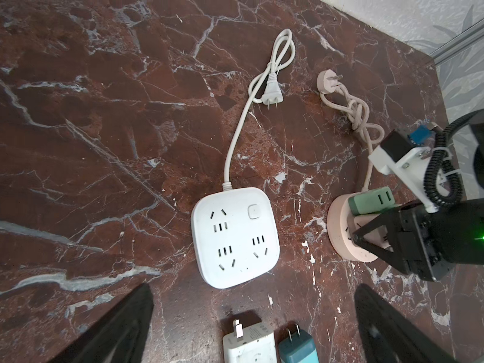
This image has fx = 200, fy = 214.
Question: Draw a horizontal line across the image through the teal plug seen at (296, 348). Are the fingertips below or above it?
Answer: Above.

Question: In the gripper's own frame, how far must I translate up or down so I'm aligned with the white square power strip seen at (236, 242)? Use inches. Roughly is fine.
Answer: 3 down

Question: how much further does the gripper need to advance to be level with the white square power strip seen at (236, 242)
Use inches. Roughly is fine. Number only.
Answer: 5

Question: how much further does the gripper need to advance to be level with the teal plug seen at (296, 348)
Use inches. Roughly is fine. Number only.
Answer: 3

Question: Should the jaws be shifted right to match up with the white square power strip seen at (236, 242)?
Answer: No.

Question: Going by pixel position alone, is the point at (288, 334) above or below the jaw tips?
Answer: Below.

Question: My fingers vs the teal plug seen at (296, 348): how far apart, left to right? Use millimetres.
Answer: 50 to the right

